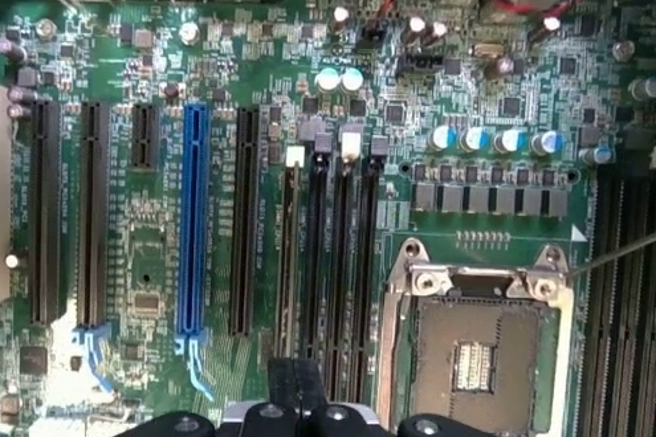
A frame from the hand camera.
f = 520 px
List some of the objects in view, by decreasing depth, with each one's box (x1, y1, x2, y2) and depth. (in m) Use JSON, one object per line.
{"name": "black memory slot", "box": [347, 156, 383, 403], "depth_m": 0.212}
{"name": "black memory slot", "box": [323, 159, 355, 401], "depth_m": 0.211}
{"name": "black expansion slot", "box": [77, 102, 110, 327], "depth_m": 0.210}
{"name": "black memory slot", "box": [28, 99, 62, 326], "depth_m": 0.209}
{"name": "black expansion slot", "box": [229, 106, 261, 335], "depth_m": 0.205}
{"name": "cylindrical capacitor", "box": [427, 124, 456, 151], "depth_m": 0.202}
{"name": "black memory slot", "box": [301, 152, 329, 359], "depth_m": 0.201}
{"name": "cylindrical capacitor", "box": [459, 127, 488, 152], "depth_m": 0.201}
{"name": "cylindrical capacitor", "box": [493, 128, 523, 154], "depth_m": 0.201}
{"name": "cylindrical capacitor", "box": [531, 130, 563, 156], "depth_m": 0.200}
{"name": "cylindrical capacitor", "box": [527, 16, 561, 46], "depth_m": 0.192}

